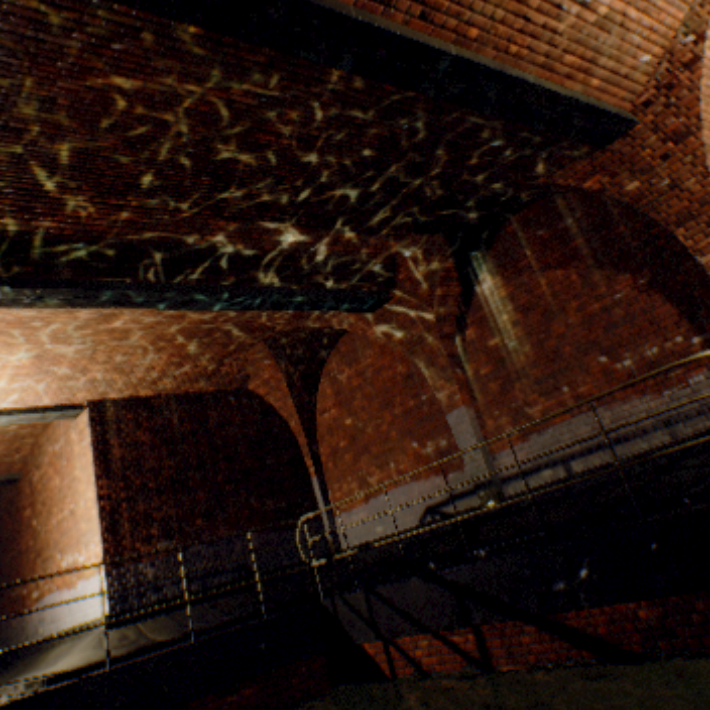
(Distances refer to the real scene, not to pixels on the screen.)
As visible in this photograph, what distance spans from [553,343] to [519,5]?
5875 mm

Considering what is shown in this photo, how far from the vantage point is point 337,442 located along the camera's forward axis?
14.7 m

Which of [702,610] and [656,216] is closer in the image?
[702,610]

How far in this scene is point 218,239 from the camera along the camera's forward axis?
853 centimetres

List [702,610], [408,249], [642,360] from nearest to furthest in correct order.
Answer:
[702,610] → [642,360] → [408,249]

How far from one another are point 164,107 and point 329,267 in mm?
4679

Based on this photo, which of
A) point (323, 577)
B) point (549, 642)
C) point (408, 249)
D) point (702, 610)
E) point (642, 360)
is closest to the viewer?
point (702, 610)

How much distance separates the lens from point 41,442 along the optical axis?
15.0 metres

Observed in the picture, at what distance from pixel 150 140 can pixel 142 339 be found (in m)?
5.65

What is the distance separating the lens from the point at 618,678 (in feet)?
25.5

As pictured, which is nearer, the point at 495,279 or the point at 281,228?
the point at 281,228

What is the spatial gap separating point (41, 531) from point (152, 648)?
5887 mm

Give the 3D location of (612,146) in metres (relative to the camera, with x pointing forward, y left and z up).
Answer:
(8.48, -3.40, 2.81)

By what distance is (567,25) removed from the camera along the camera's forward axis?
20.7 feet

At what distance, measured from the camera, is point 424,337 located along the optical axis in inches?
471

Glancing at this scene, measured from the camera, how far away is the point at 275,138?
693cm

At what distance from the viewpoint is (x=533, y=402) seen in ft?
35.9

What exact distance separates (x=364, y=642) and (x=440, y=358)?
4.66 meters

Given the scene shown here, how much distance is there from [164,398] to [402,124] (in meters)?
8.68

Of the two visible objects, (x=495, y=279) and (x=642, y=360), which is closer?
(x=642, y=360)

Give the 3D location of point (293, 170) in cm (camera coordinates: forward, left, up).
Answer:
(771, 77, 231)

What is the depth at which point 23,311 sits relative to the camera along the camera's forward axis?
8.80 metres

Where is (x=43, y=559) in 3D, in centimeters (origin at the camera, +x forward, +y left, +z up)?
(1466, 686, -435)
